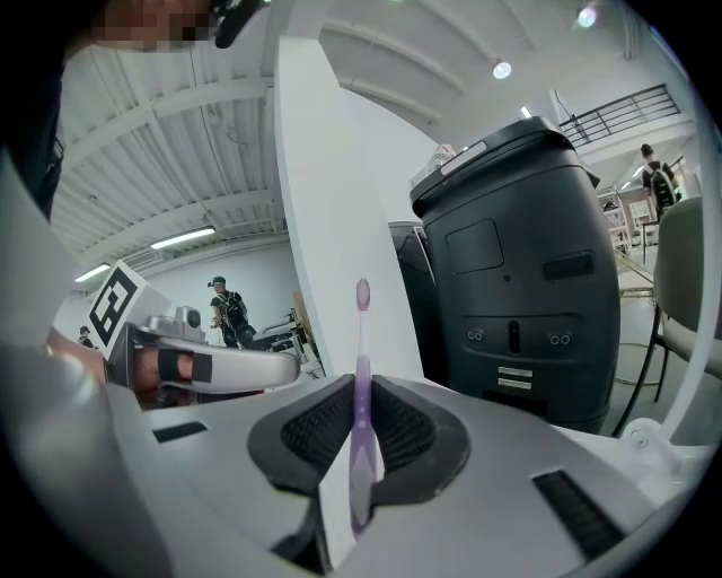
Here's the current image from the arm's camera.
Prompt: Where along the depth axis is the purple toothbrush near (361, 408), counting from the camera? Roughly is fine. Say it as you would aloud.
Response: ten centimetres

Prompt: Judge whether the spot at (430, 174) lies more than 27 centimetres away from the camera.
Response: yes

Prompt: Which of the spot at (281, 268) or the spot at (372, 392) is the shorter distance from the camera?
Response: the spot at (372, 392)

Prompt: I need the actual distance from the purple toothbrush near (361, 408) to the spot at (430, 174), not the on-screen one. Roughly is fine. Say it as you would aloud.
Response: fifty-two centimetres

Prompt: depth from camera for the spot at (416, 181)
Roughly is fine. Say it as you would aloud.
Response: one hundred seventy-eight centimetres

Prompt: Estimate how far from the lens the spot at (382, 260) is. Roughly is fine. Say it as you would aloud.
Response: forty-two centimetres

